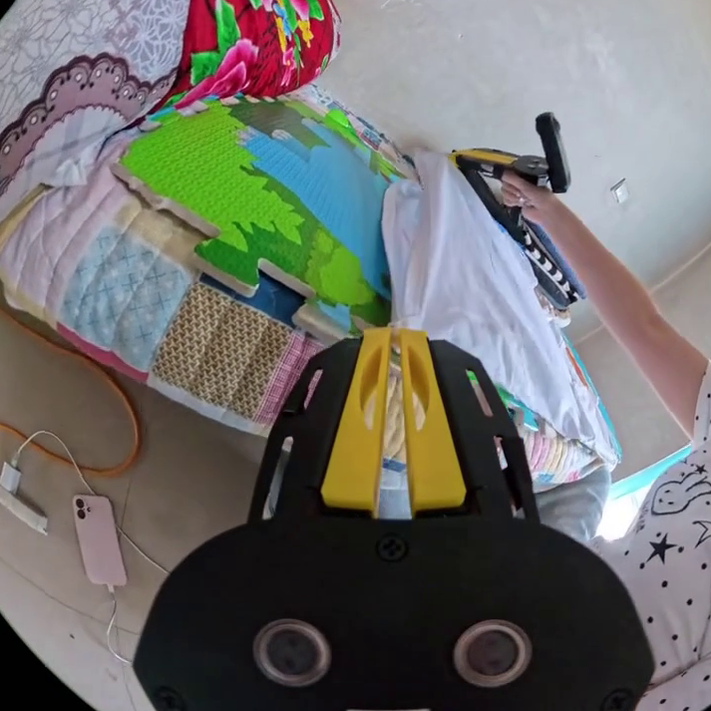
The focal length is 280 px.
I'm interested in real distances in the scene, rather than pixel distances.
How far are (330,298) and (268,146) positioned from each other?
8.60 inches

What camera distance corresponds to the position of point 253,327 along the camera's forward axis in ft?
0.670

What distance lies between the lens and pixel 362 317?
0.247m

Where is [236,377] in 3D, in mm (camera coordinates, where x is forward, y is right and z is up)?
(202, -89, -17)

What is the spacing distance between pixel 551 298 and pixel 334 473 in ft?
4.189

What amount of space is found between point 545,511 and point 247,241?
0.825 m

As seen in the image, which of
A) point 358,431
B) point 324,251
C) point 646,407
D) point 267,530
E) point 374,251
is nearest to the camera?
point 267,530

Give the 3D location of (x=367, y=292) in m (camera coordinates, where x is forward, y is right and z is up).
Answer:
(0.268, 0.011, 0.061)

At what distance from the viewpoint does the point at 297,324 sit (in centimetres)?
21.0

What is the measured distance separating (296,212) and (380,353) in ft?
0.676

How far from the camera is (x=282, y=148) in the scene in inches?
11.41

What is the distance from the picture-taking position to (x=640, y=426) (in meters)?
1.232

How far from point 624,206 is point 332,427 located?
183.9 centimetres

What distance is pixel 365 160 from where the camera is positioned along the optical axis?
0.543 m

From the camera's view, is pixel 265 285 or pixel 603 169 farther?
pixel 603 169

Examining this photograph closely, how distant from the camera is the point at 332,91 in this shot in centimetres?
76.1

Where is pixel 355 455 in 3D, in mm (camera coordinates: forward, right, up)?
(74, -1, -27)

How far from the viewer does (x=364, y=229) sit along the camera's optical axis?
32.7 cm

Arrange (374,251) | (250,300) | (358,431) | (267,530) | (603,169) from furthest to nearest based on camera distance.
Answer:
(603,169) → (374,251) → (250,300) → (358,431) → (267,530)

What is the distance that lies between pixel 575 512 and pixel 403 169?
3.899 ft

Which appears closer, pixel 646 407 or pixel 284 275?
pixel 284 275

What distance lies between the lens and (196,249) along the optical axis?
0.165m

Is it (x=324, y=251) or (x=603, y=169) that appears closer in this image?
(x=324, y=251)
